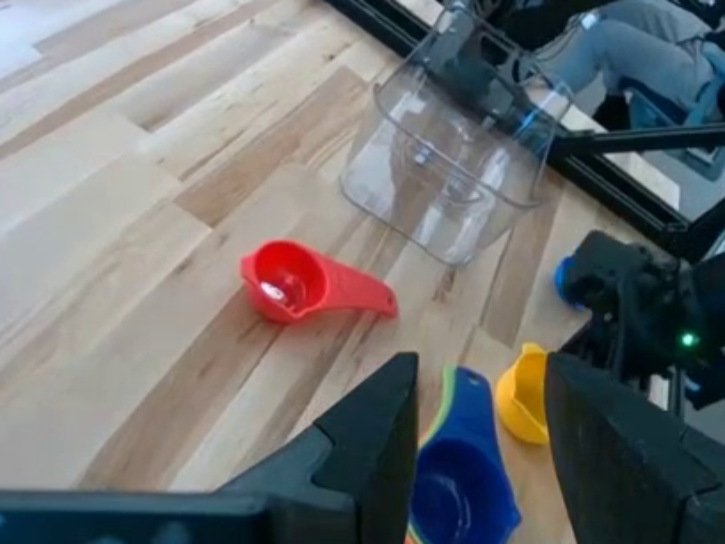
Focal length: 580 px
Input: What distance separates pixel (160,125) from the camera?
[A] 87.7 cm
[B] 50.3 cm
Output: B
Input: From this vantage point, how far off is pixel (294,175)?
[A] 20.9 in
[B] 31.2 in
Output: A
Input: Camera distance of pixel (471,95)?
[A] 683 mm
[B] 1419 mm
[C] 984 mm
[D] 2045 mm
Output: A
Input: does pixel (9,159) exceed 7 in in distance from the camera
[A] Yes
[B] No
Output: A
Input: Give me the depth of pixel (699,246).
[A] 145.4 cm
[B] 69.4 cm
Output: B
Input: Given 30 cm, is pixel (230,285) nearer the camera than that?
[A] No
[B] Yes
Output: A
